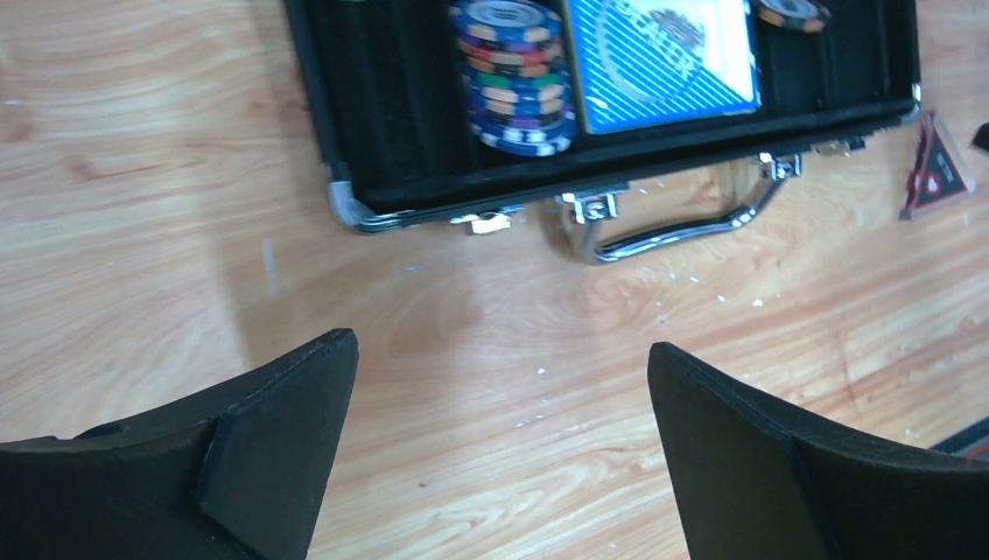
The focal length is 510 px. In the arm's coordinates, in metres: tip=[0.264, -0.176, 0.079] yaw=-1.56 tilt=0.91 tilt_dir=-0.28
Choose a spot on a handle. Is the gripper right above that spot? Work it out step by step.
Handle: pixel (595, 204)
Spot straight below the gripper: (445, 324)
Gap right in the image ≈ 0.053 m
Gap up in the image ≈ 0.050 m
Image right, in the arm's axes = (cos(yaw), sin(yaw)) = (cos(-1.56), sin(-1.56)) = (0.011, -1.000)
Image up, in the arm's axes = (-sin(yaw), cos(yaw)) = (1.000, 0.011)
Move = gap right × image right + gap up × image up = 0.053 × (0.011, -1.000) + 0.050 × (1.000, 0.011) = (0.051, -0.052) m
New position = tip + move = (0.264, -0.176) + (0.051, -0.052) = (0.315, -0.228) m
Length of the move = √(0.051² + (-0.052)²) = 0.073 m
Lined up (within 0.02 m)? 0.073 ≥ 0.02, so no
